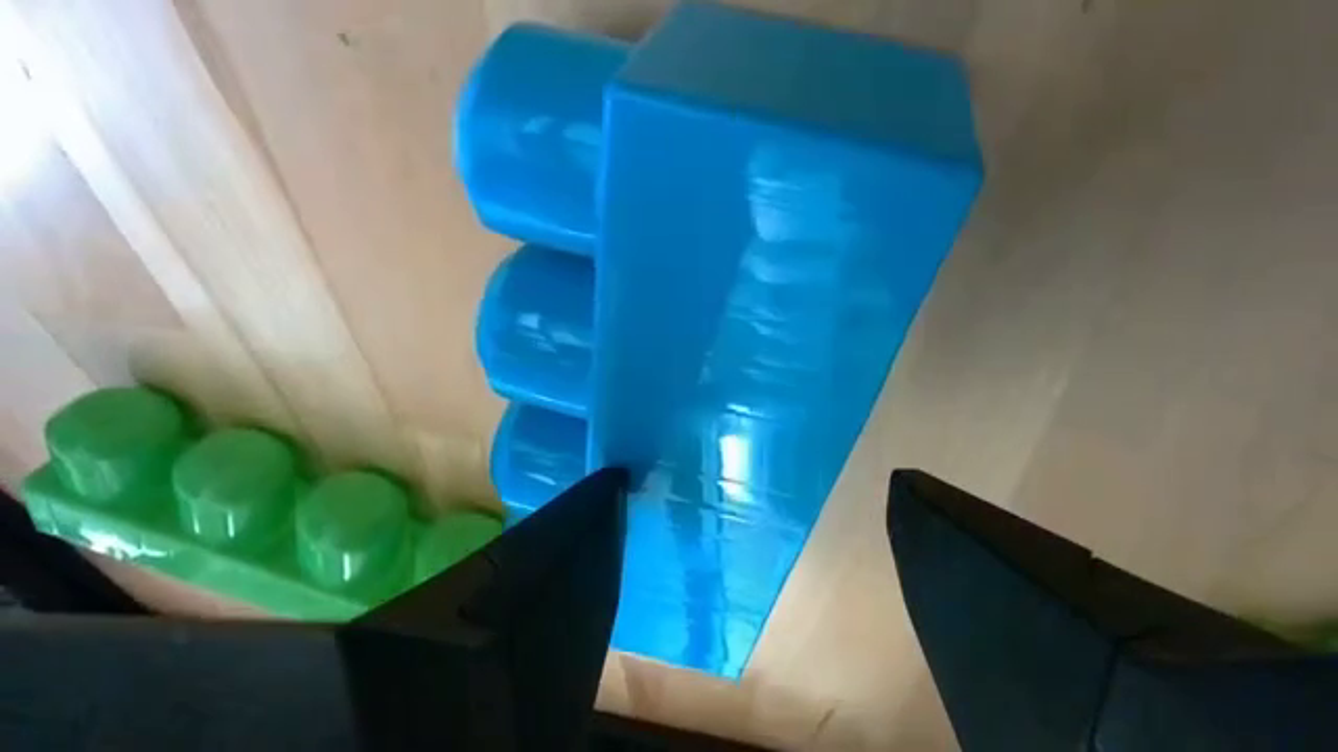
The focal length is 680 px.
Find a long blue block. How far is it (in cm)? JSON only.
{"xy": [732, 174], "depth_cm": 7.1}
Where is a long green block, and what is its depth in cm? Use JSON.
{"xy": [189, 500], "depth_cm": 16.6}
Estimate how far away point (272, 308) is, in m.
0.149
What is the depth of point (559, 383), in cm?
10.4
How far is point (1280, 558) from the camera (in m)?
0.134
